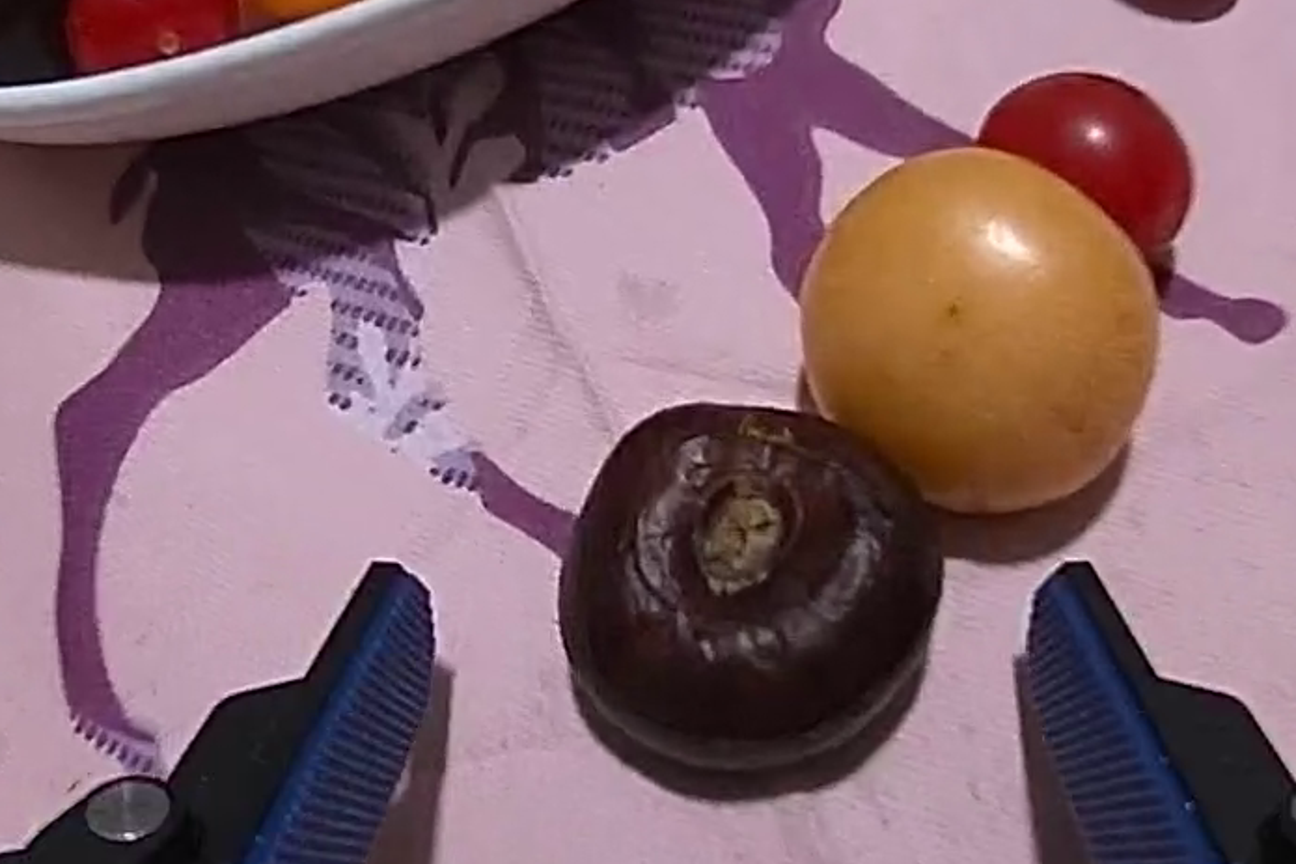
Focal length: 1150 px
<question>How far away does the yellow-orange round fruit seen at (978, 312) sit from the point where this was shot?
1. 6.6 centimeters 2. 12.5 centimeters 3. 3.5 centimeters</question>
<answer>2</answer>
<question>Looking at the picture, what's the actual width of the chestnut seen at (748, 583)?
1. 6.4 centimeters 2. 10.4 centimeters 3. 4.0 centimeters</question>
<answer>3</answer>
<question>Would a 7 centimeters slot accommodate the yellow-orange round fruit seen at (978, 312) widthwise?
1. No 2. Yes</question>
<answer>2</answer>
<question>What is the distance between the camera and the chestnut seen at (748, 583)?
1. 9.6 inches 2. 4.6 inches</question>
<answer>2</answer>
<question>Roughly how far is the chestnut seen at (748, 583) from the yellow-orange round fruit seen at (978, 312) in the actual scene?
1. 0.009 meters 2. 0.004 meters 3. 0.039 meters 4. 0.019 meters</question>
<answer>3</answer>
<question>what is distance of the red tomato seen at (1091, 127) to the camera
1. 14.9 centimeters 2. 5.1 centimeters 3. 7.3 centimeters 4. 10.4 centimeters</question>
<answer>1</answer>
